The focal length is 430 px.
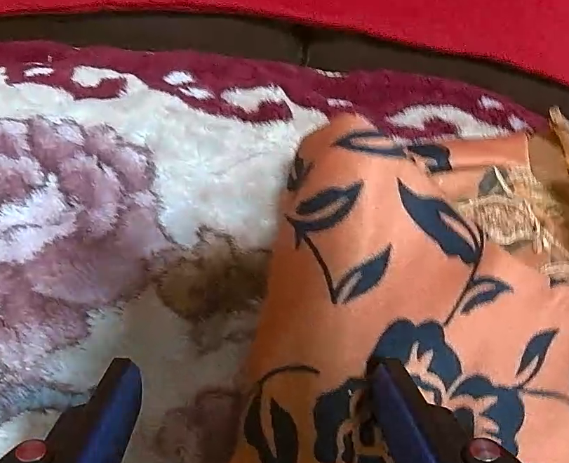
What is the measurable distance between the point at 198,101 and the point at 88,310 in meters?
0.132

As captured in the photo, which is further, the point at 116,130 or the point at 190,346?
the point at 116,130

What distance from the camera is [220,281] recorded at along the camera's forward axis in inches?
6.42

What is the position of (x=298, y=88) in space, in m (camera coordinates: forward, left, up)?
(0.254, -0.009, 0.088)

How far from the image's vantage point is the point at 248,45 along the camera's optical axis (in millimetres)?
286

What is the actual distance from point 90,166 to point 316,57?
191 millimetres

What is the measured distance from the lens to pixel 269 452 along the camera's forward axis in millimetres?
99

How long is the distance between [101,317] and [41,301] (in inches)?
0.94

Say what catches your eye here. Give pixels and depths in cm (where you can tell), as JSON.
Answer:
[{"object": "floral blanket", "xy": [10, 228], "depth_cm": 14.8}, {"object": "garment", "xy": [396, 334]}]

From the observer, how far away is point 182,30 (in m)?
0.275

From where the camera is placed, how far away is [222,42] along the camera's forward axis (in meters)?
0.282

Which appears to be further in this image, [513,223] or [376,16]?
[376,16]

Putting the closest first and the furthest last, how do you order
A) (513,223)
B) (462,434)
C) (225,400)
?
(462,434) → (225,400) → (513,223)

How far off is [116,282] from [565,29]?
374 millimetres

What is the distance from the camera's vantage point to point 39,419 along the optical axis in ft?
0.371

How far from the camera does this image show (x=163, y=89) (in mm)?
228

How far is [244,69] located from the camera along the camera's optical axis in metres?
0.260

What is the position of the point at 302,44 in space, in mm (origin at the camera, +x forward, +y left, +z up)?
(295, -14, 137)
